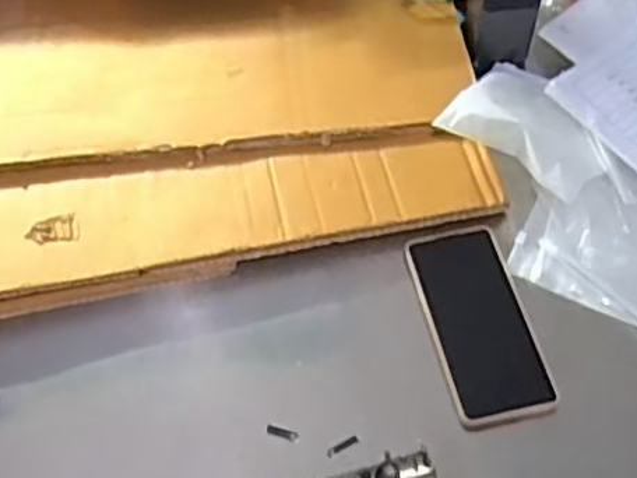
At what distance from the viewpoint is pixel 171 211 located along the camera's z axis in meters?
0.672

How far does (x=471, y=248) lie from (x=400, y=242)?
0.193 feet

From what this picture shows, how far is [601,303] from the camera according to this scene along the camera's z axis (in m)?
0.639

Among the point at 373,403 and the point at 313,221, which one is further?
the point at 313,221

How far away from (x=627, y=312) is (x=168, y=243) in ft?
1.214

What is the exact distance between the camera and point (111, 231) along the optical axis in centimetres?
66.4

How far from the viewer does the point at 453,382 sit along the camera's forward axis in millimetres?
605

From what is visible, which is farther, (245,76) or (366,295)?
(245,76)

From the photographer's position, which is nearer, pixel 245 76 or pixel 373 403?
pixel 373 403

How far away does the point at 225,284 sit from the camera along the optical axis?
66.3 centimetres

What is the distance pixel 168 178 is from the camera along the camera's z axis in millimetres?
700

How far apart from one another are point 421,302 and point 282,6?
35.0 centimetres

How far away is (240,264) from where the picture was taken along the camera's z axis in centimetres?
66.6

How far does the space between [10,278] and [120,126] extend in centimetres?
16.9

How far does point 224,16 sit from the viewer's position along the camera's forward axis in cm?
80.0

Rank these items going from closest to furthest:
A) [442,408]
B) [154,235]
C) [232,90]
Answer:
[442,408], [154,235], [232,90]

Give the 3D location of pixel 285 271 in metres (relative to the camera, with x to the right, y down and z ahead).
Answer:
(-0.028, 0.028, 0.671)

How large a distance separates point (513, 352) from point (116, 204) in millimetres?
351

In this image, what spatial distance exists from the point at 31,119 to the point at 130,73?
101mm

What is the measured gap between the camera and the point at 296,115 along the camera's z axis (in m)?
0.716

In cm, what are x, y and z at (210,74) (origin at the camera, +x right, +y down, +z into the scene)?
(-10.0, -15.2, 73.4)

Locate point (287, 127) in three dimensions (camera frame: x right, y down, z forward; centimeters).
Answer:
(-2.8, -10.0, 71.3)

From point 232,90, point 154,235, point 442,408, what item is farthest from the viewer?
point 232,90
